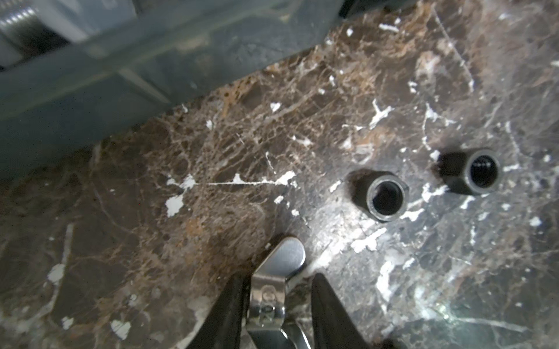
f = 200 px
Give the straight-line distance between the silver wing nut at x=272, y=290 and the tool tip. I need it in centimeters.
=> approx. 0.6 cm
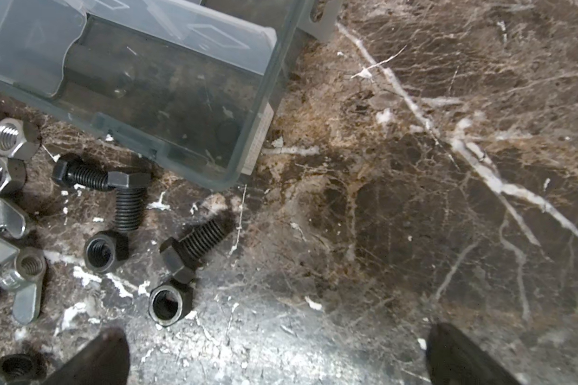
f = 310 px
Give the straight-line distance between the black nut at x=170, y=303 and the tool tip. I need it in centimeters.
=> approx. 11.1 cm
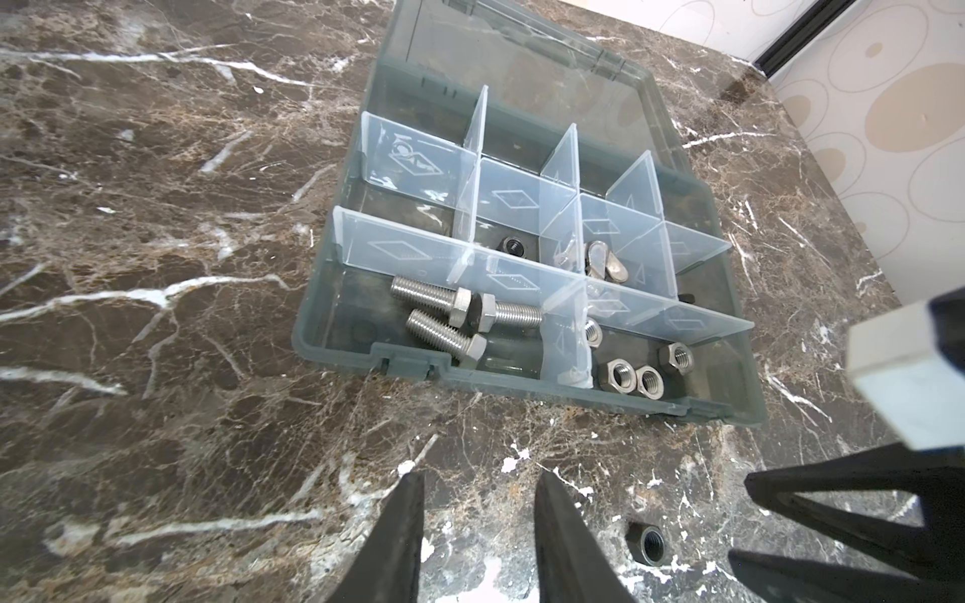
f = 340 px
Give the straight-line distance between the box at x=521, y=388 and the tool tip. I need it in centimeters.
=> approx. 9.1 cm
